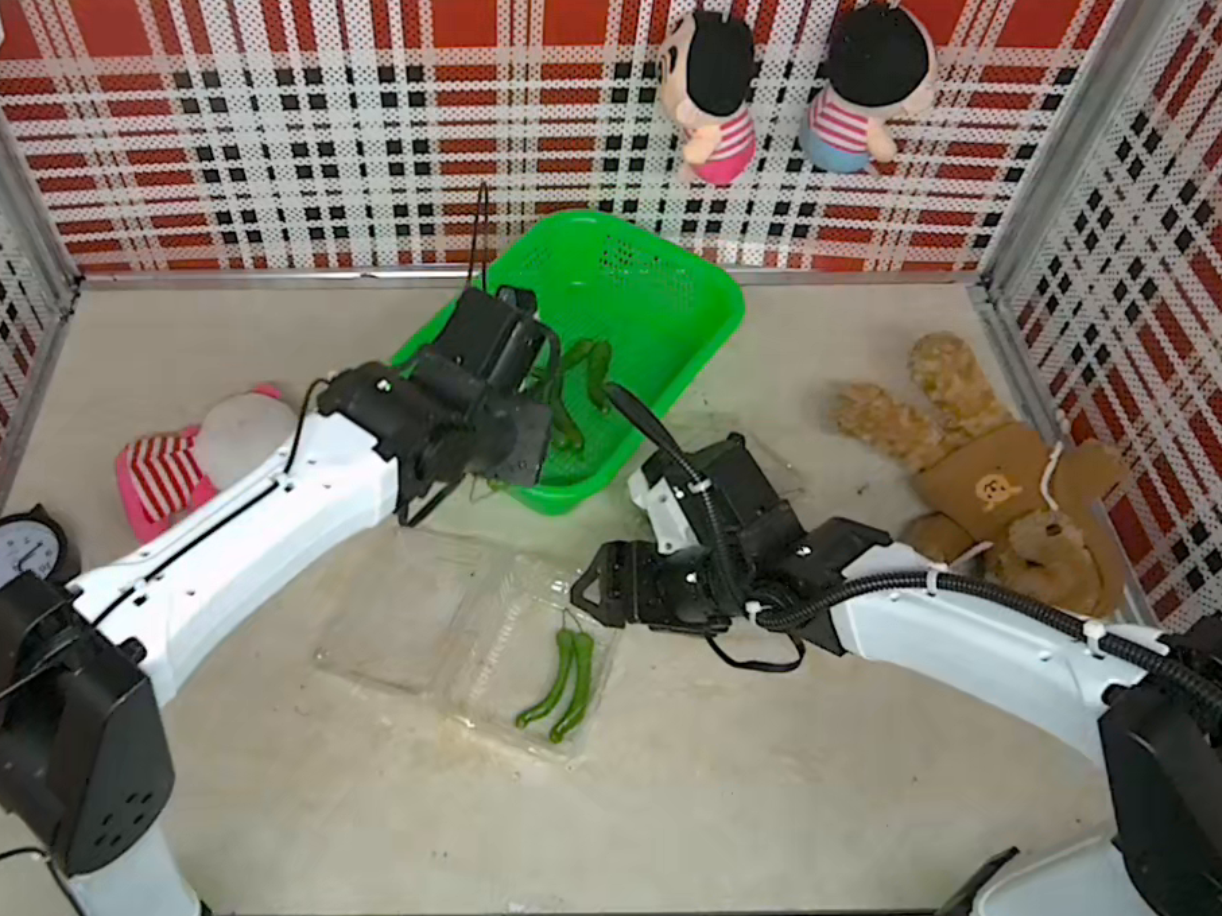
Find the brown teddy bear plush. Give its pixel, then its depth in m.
(1016, 505), 0.933 m
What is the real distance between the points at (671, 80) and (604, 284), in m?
0.309
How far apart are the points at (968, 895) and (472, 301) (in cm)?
51.9
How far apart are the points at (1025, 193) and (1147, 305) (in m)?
0.216
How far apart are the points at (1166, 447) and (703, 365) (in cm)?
45.7
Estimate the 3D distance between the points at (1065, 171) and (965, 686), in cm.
78.1
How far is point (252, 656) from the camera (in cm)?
92.2
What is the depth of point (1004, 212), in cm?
120.1
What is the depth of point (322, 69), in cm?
106.4
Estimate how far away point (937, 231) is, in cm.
123.7
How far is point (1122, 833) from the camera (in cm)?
47.0
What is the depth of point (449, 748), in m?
0.877
